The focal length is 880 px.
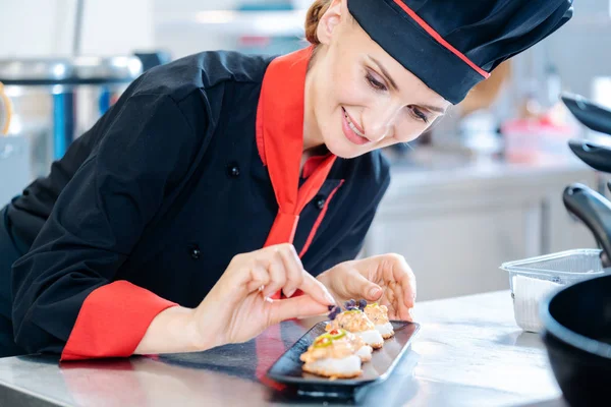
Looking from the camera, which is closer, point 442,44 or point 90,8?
point 442,44

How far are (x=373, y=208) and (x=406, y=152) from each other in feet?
6.58

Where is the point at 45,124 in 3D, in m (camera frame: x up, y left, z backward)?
(0.25, 0.81, -2.76)

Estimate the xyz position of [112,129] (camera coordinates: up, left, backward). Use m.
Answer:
(0.11, 0.28, -1.29)

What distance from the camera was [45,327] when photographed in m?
1.19

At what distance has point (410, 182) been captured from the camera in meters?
3.15

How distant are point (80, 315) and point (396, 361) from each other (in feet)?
1.39

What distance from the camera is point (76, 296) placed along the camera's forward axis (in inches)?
46.8

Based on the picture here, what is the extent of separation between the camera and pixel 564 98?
1.37 m

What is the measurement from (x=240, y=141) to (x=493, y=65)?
1.39 feet

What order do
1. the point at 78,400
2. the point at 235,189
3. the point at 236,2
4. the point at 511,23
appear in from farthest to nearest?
the point at 236,2 → the point at 235,189 → the point at 511,23 → the point at 78,400

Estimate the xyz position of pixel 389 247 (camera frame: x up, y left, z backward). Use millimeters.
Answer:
(-162, -307, -3223)

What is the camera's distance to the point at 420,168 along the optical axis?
343 centimetres

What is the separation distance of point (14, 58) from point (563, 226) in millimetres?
2301

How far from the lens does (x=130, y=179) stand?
124cm

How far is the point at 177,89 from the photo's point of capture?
4.33 feet

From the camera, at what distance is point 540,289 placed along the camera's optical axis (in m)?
1.30

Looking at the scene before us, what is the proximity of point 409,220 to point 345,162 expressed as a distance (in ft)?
5.29

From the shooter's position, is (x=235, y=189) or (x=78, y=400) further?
(x=235, y=189)

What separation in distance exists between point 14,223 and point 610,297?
1.03 m

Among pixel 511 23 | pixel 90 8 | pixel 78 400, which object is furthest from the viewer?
pixel 90 8

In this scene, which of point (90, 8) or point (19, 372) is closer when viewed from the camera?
point (19, 372)

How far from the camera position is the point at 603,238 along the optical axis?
1.20 meters
